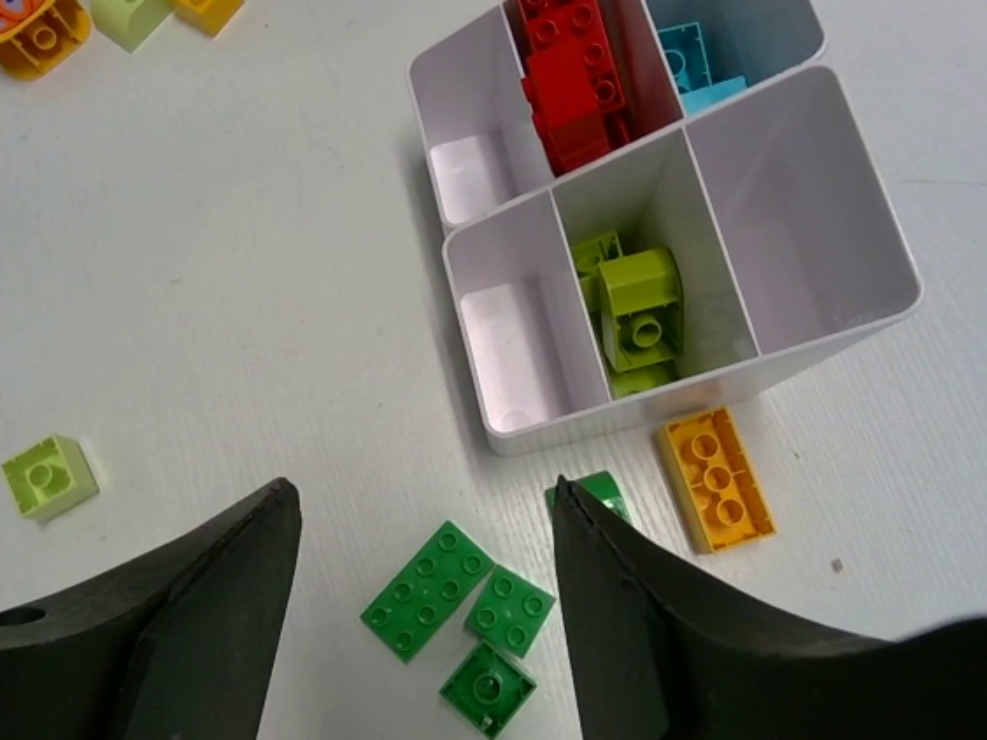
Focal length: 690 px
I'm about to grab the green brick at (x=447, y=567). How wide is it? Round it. 3 centimeters
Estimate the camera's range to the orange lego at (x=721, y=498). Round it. 33 centimeters
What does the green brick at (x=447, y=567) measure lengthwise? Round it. 6 centimeters
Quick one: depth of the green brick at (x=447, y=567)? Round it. 33 centimeters
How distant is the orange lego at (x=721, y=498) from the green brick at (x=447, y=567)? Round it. 13 centimeters
